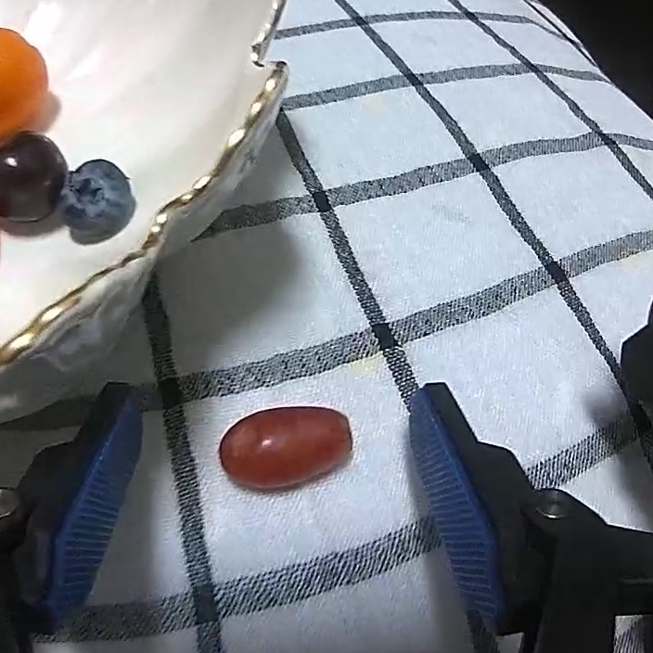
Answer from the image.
Sweeping across the image from its right edge, which of the oblong reddish-brown fruit @ <278, 448> or the dark plum-coloured fruit @ <20, 184> would the gripper draw level with first? The oblong reddish-brown fruit.
If a banner gradually covered the image from the bottom up, which of the dark plum-coloured fruit @ <20, 184> or the oblong reddish-brown fruit @ <278, 448> would be hidden first? The oblong reddish-brown fruit.
